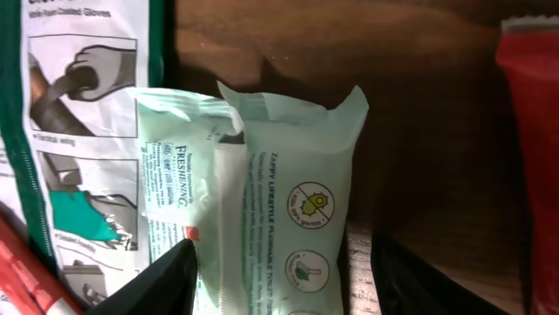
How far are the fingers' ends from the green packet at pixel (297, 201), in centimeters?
Distance from the claw tips to the green packet at pixel (297, 201) is estimated at 2.5 centimeters.
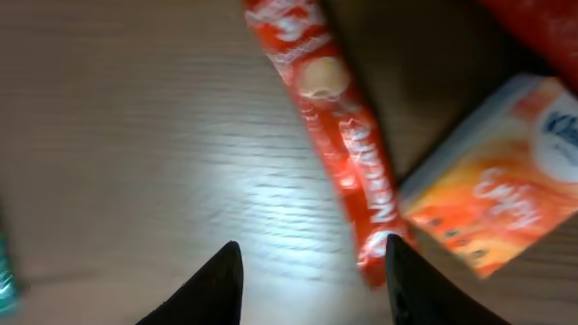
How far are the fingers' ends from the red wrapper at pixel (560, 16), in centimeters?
Distance from the claw tips to the red wrapper at pixel (560, 16) is estimated at 11.5 centimeters.
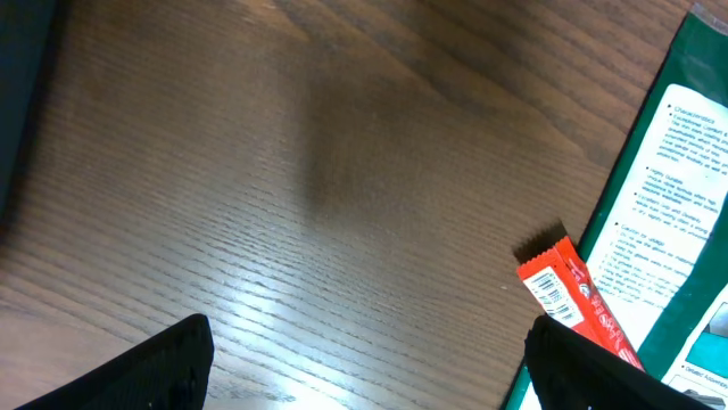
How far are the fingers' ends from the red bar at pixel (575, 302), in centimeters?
Distance from the claw tips to the red bar at pixel (575, 302) is estimated at 14.4 centimeters.
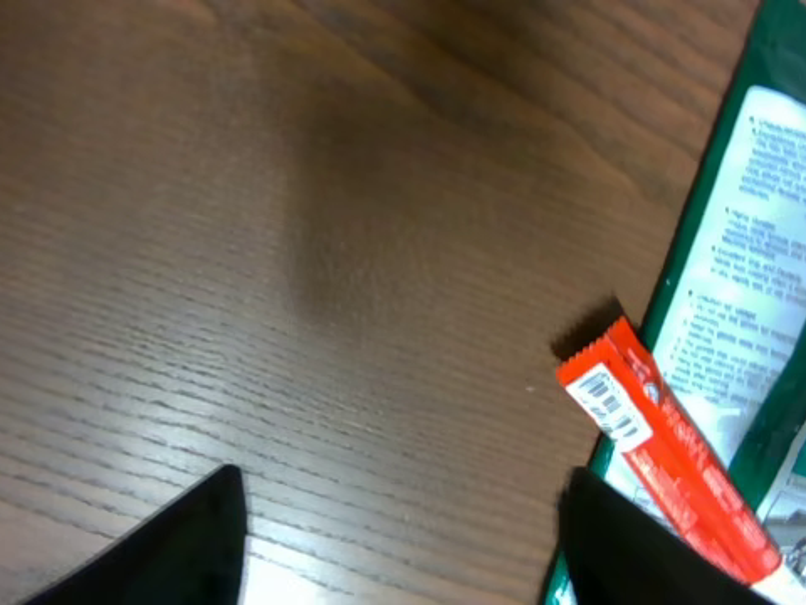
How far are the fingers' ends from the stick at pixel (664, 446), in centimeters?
Distance from the claw tips to the stick at pixel (664, 446) is estimated at 14.2 centimeters.
